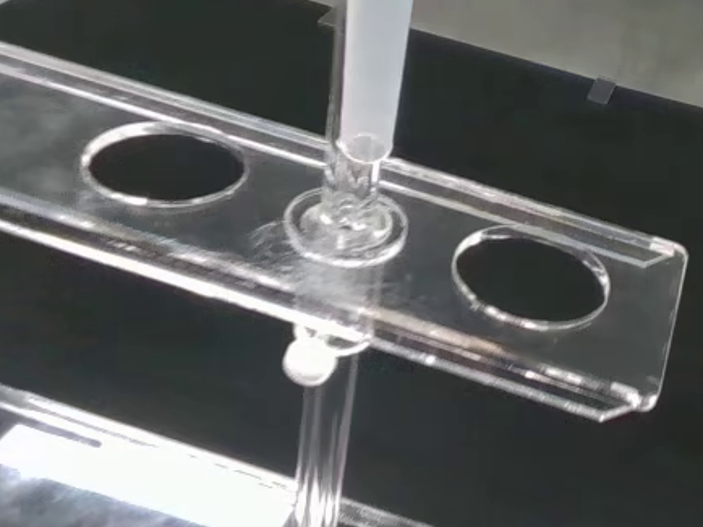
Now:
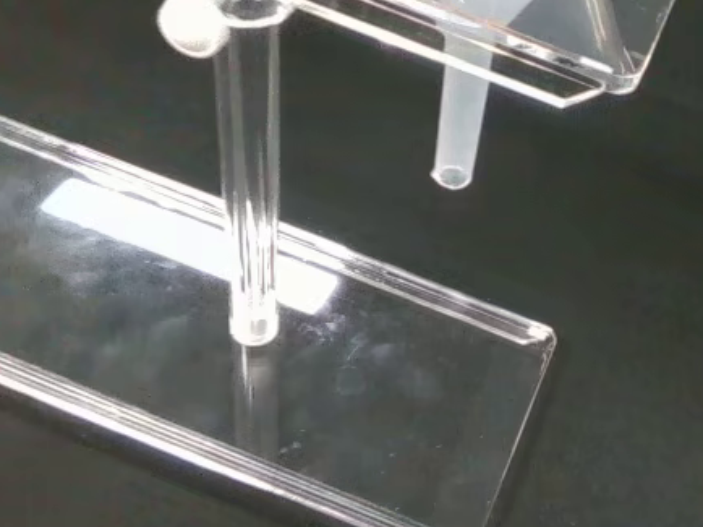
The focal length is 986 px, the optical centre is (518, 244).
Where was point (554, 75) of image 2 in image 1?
[591, 396]
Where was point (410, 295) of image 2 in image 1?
out of view
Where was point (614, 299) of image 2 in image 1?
out of view
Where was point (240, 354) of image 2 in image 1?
out of view
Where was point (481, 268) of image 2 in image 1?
[498, 520]
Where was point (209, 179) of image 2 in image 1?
[255, 455]
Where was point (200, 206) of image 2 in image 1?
[250, 481]
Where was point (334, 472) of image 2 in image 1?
out of view
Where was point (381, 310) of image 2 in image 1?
out of view
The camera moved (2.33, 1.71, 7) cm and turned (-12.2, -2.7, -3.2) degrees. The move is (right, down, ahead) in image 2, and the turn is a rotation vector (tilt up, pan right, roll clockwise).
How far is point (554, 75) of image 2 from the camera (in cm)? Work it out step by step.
Same point in image 1: (591, 396)
Lens distortion: small
Corrected for the turn = (591, 396) rotated by (12.2, 2.7, 3.2) degrees = (634, 190)
Parallax in y = 190 - 75 = 115 px
Pixels from centre = 190 - 244 = -54 px
Depth = (focal length * move down - pixels from centre * move ahead) / parallax = (986 * 1.71 - (-54) * 7) / 115 = (1686.06 - (-378)) / 115 = 2064.06 / 115 = 17.9 cm
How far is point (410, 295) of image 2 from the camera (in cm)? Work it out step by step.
Same point in image 1: out of view, so can't triangulate
Depth by eye ≈ 37.1 cm
